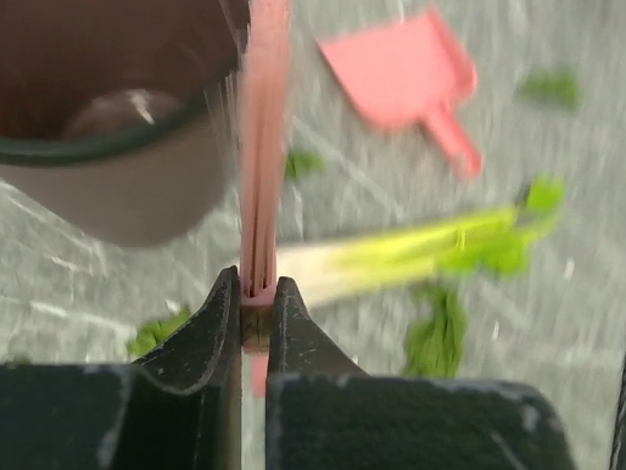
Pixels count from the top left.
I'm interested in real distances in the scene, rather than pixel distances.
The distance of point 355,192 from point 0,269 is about 32.7 centimeters.
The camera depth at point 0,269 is 39.2 centimeters.
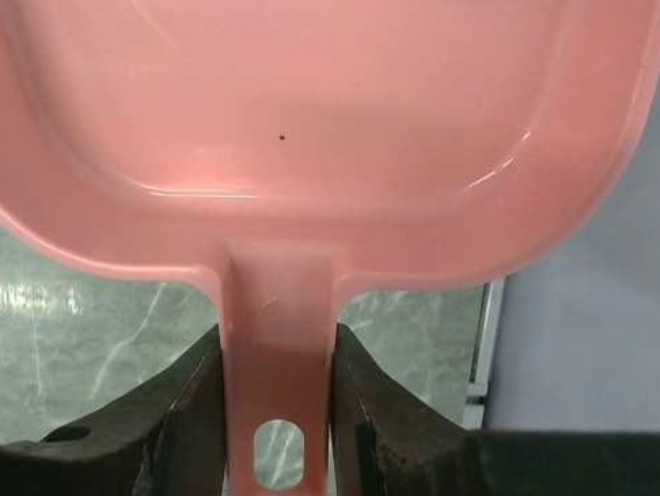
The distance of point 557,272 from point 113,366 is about 31.9 centimeters.
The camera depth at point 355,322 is 38.4 centimeters.
